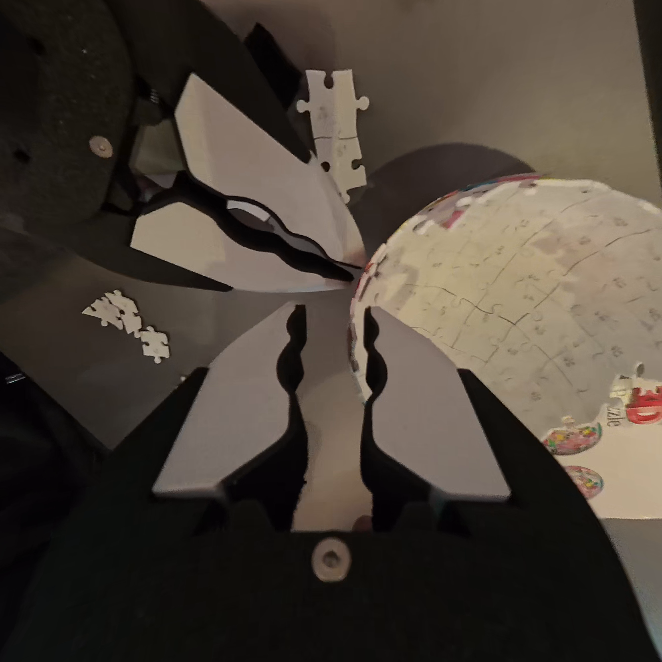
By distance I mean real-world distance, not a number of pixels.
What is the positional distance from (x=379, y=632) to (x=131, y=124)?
0.134m

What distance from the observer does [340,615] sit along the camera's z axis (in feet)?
0.141

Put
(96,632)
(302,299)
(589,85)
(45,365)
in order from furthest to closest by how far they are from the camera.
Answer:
1. (45,365)
2. (302,299)
3. (589,85)
4. (96,632)

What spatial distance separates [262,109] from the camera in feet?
0.333

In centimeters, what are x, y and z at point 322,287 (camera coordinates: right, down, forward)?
(-0.4, -2.0, 15.1)

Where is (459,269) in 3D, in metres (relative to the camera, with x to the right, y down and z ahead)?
(0.073, -0.035, 0.182)

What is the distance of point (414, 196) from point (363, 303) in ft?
0.270

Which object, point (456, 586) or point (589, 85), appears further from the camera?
point (589, 85)

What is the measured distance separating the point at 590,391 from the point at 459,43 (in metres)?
0.176

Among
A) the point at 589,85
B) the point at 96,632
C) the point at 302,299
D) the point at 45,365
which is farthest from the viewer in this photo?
the point at 45,365

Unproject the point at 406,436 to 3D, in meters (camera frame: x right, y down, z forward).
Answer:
(0.017, 0.024, 0.073)

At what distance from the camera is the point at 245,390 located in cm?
8.5

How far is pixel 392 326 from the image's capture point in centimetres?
11.2

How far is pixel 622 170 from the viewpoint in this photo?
0.157 meters

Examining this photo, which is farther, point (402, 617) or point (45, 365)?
point (45, 365)

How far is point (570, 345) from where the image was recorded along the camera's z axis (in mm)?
167

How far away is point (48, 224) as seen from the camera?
113mm

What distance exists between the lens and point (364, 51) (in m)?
0.160

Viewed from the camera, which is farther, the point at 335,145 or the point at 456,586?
the point at 335,145

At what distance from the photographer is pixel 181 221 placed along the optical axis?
0.394ft

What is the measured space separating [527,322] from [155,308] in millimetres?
282

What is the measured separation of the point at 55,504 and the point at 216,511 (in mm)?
485

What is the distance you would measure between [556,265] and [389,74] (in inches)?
5.03
